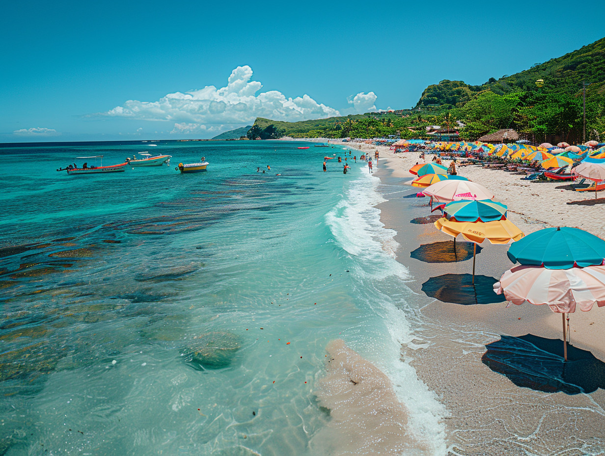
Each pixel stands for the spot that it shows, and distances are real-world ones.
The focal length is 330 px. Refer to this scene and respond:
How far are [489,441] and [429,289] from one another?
16.2ft

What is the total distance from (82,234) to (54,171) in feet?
169

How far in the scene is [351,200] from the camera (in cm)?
2339

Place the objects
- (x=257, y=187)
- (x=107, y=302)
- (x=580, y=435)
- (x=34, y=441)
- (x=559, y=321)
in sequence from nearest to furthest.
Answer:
(x=580, y=435) → (x=34, y=441) → (x=559, y=321) → (x=107, y=302) → (x=257, y=187)

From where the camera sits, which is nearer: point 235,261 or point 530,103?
point 235,261

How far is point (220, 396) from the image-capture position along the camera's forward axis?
236 inches

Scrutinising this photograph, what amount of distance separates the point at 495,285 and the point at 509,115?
2473 inches

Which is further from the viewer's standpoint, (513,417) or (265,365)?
(265,365)

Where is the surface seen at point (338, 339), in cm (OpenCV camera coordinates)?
(81, 251, 735)

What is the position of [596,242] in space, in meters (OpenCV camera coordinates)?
(4.61, 0.22, 5.11)

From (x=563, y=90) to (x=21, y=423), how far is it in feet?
289

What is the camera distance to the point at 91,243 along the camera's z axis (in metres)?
15.6

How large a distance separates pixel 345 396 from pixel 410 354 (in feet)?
5.78

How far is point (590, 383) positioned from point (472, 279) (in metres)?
4.21

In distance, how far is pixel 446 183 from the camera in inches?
447

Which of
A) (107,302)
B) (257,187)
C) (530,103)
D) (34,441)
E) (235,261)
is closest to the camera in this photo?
(34,441)

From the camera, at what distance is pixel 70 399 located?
6102 millimetres

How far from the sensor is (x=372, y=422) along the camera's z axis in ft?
16.7

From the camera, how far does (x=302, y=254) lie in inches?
503

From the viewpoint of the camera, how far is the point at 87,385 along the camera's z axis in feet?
21.1

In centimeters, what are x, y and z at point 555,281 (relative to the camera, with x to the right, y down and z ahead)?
(375, 80, 483)

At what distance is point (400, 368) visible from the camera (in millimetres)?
6230

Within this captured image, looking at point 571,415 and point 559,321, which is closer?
point 571,415
